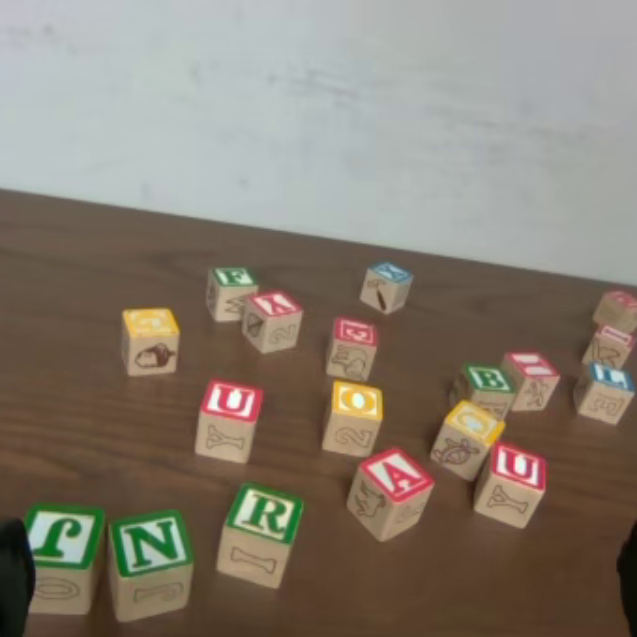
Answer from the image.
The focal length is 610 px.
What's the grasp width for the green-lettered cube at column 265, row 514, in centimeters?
3.0 centimeters
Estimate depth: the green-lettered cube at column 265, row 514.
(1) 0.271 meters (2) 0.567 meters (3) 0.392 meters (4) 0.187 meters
1
